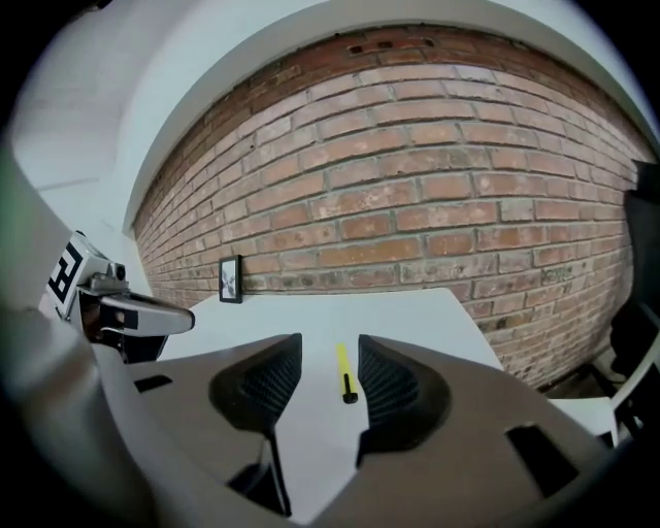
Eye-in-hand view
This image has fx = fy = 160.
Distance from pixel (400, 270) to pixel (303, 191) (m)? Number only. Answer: 0.287
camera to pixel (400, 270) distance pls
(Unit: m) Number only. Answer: 0.329
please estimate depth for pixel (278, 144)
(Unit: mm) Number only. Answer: 327
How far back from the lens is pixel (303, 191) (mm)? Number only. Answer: 344
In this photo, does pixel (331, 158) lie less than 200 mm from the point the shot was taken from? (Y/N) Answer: N
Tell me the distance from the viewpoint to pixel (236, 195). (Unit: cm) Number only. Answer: 40.3
